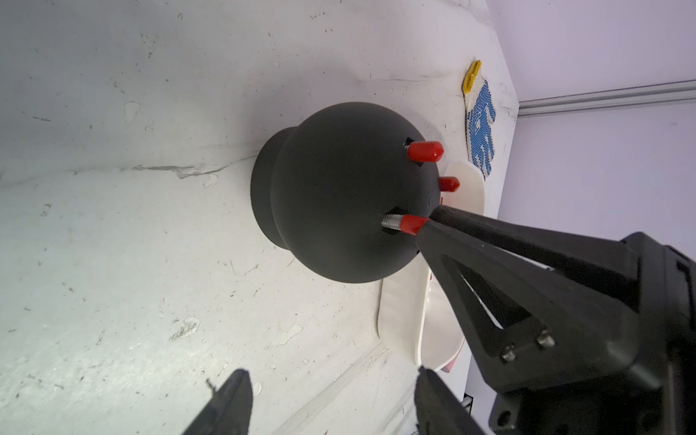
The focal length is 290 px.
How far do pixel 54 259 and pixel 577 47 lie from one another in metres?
0.84

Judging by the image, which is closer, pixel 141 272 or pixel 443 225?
pixel 443 225

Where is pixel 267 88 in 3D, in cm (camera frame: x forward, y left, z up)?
(21.9, 6.1, 9.1)

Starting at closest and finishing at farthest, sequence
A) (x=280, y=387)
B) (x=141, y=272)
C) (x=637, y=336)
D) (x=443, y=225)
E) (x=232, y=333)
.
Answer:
(x=637, y=336) < (x=443, y=225) < (x=141, y=272) < (x=232, y=333) < (x=280, y=387)

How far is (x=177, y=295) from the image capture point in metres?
0.19

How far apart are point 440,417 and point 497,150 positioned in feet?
2.32

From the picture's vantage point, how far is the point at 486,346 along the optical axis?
0.463 ft

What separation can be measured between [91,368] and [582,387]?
233mm

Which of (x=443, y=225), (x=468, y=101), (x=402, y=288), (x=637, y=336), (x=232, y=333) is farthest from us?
(x=468, y=101)

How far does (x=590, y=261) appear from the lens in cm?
12.1

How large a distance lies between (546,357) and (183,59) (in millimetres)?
233

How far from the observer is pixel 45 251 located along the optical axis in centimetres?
13.7

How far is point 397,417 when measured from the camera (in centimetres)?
44.3

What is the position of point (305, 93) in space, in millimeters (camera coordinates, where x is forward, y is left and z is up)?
(247, 36, 98)

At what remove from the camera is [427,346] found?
1.334 feet

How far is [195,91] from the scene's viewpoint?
0.18 meters

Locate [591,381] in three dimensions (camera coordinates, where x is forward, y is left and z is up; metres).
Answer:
(0.106, -0.086, -0.055)

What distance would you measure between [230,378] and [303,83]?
21.8cm

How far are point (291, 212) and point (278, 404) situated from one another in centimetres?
18.8

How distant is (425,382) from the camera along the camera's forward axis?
87 millimetres

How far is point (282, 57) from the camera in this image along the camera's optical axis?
22.6cm

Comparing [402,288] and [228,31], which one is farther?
[402,288]

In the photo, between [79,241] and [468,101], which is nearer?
[79,241]
